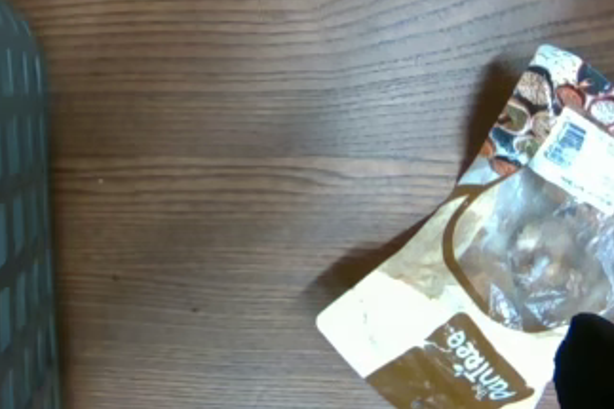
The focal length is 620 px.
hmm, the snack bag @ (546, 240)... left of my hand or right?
right
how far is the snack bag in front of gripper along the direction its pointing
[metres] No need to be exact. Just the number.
0.21
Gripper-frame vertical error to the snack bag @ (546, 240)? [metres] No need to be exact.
0.14 down
